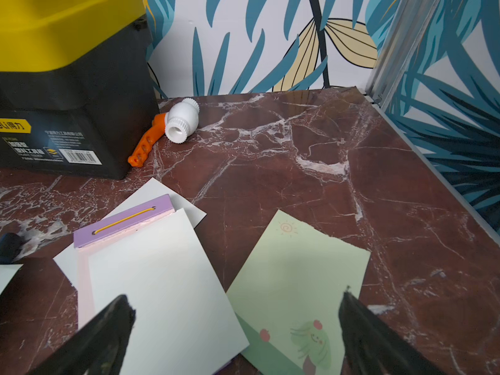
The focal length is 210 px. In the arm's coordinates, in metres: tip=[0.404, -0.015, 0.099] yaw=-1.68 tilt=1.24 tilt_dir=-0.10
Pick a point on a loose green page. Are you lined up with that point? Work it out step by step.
Loose green page: at (296, 276)
Where the gripper would land if lowered vertically: (236, 340)
Gap right in the picture ~ 0.052 m
Gap up in the picture ~ 0.046 m
Picture right, in the arm's axes = (cos(yaw), sin(yaw)) = (cos(-1.68), sin(-1.68)) = (-0.109, -0.994)
Picture up, in the arm's axes = (-sin(yaw), cos(yaw)) = (0.994, -0.109)
Move = gap right * picture right + gap up * picture up = 0.052 * (-0.109, -0.994) + 0.046 * (0.994, -0.109) = (0.040, -0.057) m
Target = tip + move = (0.404, -0.015) + (0.040, -0.057) = (0.444, -0.072) m
Distance to move = sqrt(0.040**2 + (-0.057)**2) = 0.070 m
Lined up (within 0.02 m)? 0.070 >= 0.02, so no
